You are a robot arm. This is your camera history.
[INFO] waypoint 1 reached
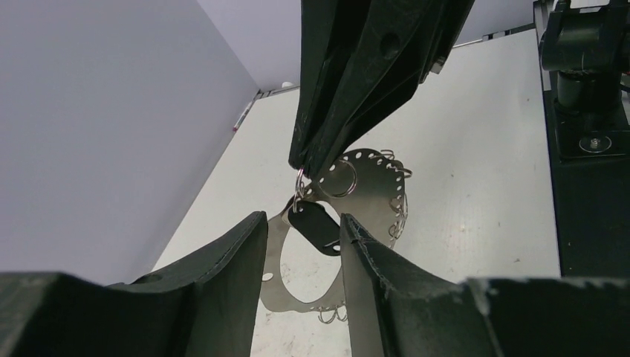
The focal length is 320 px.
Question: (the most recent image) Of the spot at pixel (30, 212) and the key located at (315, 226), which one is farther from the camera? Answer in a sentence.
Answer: It's the spot at pixel (30, 212).

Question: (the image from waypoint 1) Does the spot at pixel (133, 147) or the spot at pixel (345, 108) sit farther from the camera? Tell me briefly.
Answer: Looks like the spot at pixel (133, 147).

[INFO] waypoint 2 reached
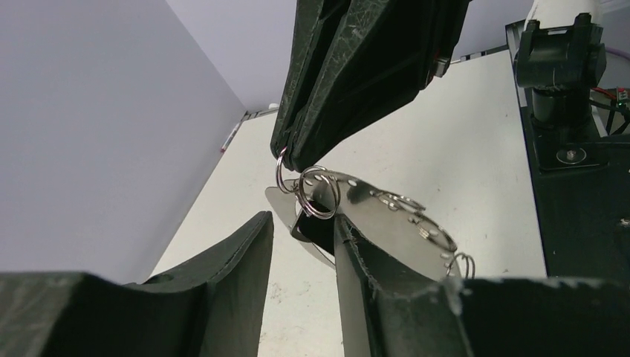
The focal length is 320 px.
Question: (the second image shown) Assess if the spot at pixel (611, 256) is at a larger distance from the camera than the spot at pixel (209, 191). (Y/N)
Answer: N

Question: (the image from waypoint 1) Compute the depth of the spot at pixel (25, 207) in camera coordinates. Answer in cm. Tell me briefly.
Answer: 54.1 centimetres.

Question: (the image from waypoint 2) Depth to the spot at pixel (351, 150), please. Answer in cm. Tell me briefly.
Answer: Looks like 64.2 centimetres.

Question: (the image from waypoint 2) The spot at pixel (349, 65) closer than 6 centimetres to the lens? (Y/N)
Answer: N

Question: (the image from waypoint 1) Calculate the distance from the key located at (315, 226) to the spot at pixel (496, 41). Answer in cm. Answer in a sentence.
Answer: My estimate is 63.6 centimetres.

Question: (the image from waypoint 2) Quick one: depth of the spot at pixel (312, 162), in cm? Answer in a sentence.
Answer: The depth is 14.5 centimetres.

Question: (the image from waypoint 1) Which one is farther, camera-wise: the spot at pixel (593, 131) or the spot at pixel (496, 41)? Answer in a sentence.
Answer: The spot at pixel (496, 41) is more distant.

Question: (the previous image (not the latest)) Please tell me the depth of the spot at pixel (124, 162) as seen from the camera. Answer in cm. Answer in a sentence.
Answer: The spot at pixel (124, 162) sits about 68.4 centimetres away.

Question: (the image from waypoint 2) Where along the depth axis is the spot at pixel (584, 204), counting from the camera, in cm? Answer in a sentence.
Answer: The spot at pixel (584, 204) sits about 36.8 centimetres away.

